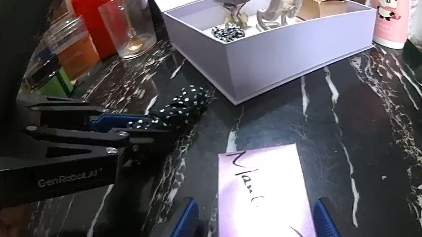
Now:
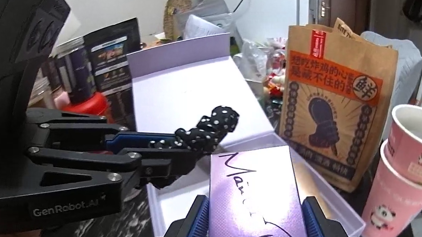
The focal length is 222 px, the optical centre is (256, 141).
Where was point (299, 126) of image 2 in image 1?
out of view
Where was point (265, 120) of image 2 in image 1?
out of view
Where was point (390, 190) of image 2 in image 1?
out of view
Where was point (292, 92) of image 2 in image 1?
out of view
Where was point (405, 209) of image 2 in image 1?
out of view
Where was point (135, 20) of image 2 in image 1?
out of view
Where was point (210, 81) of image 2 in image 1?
out of view
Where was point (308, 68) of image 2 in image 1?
out of view
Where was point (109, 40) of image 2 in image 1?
out of view
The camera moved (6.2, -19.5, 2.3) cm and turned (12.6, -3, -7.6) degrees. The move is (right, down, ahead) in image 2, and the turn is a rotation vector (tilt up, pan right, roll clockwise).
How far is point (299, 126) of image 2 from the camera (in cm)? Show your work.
In image 1: out of view, so can't triangulate
Estimated depth: about 35.1 cm
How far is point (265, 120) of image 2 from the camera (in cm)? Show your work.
In image 1: out of view, so can't triangulate
Estimated depth: about 39.0 cm
